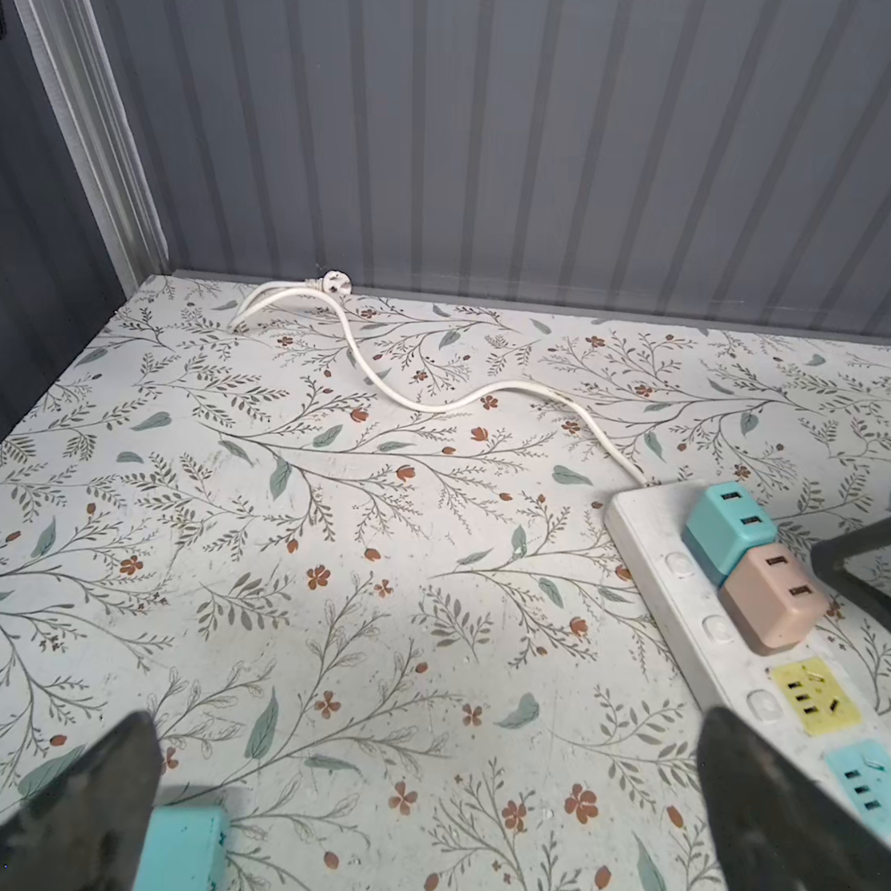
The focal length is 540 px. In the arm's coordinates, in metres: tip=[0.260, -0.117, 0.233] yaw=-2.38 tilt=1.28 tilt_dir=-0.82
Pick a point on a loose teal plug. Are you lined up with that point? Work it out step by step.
Loose teal plug: pixel (183, 859)
Where the gripper would land if lowered vertically: below the picture
Gap right in the picture: about -0.101 m
Gap up in the picture: about 0.020 m
Picture right, in the arm's axes = (cos(yaw), sin(yaw)) = (cos(-2.38), sin(-2.38)) = (-0.724, -0.690)
Picture up, in the arm's axes = (-sin(yaw), cos(yaw)) = (0.690, -0.724)
Move = gap right * picture right + gap up * picture up = -0.101 * (-0.724, -0.690) + 0.020 * (0.690, -0.724) = (0.087, 0.055) m
New position = tip + move = (0.260, -0.117) + (0.087, 0.055) = (0.347, -0.062) m
Length of the move = sqrt(0.087^2 + 0.055^2) = 0.103 m
Lined up (within 0.02 m)? 0.103 >= 0.02, so no
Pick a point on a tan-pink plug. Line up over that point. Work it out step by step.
Tan-pink plug: pixel (773, 598)
Where the gripper would land if lowered vertically: below the picture
Gap right in the picture: about 0.191 m
Gap up in the picture: about 0.115 m
Picture right, in the arm's axes = (cos(yaw), sin(yaw)) = (cos(-2.38), sin(-2.38)) = (-0.724, -0.690)
Picture up, in the arm's axes = (-sin(yaw), cos(yaw)) = (0.690, -0.724)
Move = gap right * picture right + gap up * picture up = 0.191 * (-0.724, -0.690) + 0.115 * (0.690, -0.724) = (-0.059, -0.215) m
New position = tip + move = (0.260, -0.117) + (-0.059, -0.215) = (0.201, -0.332) m
Length of the move = sqrt((-0.059)^2 + (-0.215)^2) = 0.223 m
Already lined up (within 0.02 m)? 0.223 >= 0.02, so no
